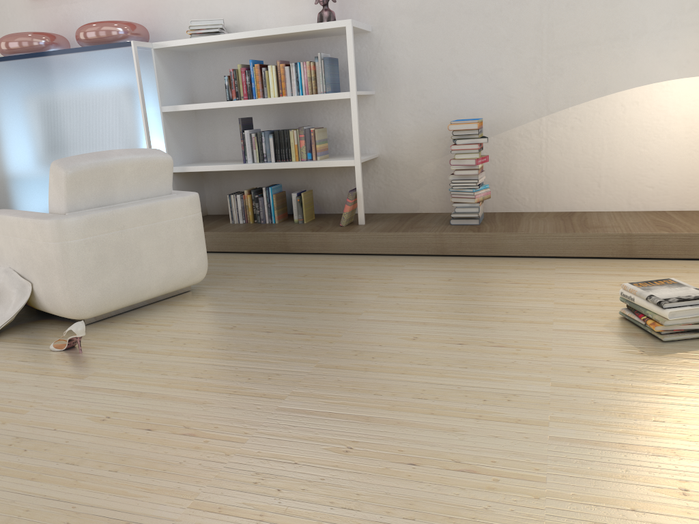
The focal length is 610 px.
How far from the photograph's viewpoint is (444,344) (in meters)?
2.55

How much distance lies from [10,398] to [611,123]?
12.6 ft

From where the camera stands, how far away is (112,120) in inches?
180

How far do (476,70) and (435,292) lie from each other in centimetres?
189

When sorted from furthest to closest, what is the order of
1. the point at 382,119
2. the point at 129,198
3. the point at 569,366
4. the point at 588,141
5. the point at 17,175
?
the point at 17,175
the point at 382,119
the point at 588,141
the point at 129,198
the point at 569,366

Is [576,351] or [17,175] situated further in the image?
[17,175]

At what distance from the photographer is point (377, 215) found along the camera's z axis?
15.5 feet

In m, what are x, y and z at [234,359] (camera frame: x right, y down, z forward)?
(-0.48, 0.41, 2.55)

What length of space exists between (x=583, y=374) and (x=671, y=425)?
0.39 meters

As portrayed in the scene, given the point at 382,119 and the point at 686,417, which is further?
the point at 382,119

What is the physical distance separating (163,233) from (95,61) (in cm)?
199

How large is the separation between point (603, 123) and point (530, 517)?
3.32 metres

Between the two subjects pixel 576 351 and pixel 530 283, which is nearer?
pixel 576 351

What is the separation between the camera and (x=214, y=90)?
16.3 feet

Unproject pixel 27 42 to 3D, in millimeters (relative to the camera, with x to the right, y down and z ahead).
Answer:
(-2544, -1735, 4786)

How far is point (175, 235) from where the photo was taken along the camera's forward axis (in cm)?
334

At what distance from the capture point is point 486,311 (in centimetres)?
291

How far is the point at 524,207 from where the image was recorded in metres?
4.42

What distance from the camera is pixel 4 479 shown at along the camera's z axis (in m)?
1.79

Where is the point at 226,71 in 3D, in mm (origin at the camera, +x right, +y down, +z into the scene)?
(-998, -1539, 4902)

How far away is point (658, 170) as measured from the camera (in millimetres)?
4076

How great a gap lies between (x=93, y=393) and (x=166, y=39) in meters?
3.59

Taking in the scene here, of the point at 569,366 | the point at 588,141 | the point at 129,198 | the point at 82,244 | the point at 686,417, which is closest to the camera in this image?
the point at 686,417
